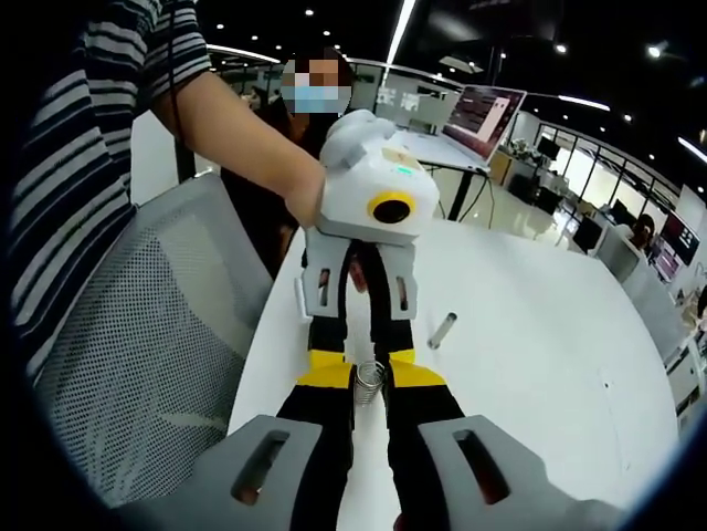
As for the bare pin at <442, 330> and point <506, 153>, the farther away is point <506, 153>.
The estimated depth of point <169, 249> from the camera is 16.5 centimeters.
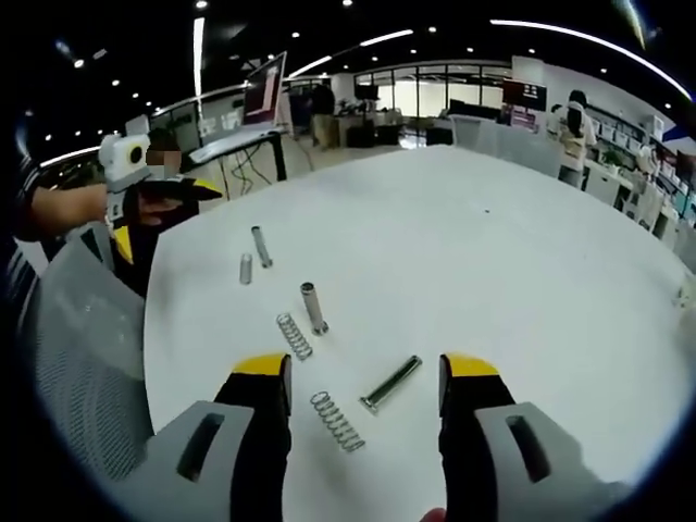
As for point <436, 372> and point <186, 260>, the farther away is point <186, 260>.
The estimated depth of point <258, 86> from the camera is 56.2 centimeters.
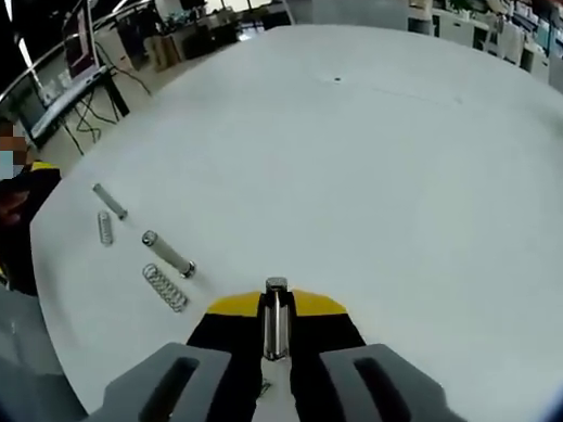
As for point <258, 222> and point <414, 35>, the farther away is point <414, 35>.
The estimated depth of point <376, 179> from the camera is 20.5 centimeters.
